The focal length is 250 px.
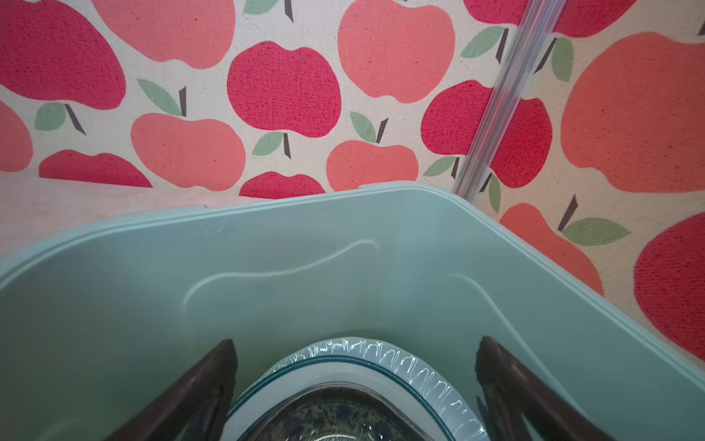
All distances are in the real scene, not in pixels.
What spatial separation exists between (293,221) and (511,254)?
152mm

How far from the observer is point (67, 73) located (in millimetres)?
397

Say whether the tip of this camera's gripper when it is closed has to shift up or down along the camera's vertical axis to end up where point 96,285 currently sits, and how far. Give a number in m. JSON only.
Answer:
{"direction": "up", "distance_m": 0.020}

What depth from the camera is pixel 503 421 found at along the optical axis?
0.083 m

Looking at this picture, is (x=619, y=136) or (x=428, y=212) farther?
(x=619, y=136)

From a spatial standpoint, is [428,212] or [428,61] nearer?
[428,212]

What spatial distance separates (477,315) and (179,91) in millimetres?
517

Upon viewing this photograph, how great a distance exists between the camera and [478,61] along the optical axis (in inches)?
15.51

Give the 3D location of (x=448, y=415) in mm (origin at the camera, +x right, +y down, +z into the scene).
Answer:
(68, 134, 176)

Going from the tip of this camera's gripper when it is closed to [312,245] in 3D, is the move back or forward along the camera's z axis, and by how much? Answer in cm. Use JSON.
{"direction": "forward", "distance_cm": 9.0}

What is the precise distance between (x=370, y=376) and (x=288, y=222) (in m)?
0.130

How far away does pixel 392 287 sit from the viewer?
24.1cm

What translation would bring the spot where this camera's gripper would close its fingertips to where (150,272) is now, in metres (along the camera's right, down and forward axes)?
(-0.110, -0.021, 0.038)

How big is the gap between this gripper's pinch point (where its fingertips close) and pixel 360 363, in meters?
0.123

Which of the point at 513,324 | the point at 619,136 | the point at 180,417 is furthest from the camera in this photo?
the point at 619,136

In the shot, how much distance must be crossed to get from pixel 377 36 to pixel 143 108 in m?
0.406

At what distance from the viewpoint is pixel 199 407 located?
0.257 ft

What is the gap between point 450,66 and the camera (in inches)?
15.62

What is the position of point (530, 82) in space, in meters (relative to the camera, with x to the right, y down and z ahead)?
(0.296, -0.204, 0.412)

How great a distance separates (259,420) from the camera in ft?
0.555

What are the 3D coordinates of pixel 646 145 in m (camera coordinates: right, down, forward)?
(0.342, -0.074, 0.287)

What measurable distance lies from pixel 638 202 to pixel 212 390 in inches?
17.17

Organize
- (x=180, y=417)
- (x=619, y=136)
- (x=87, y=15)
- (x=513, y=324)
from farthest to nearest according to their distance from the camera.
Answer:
1. (x=87, y=15)
2. (x=619, y=136)
3. (x=513, y=324)
4. (x=180, y=417)

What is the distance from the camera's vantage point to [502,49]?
1.263 feet

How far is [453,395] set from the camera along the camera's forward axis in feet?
0.596

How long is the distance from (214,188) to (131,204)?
0.131 metres

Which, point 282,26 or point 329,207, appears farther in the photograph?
point 282,26
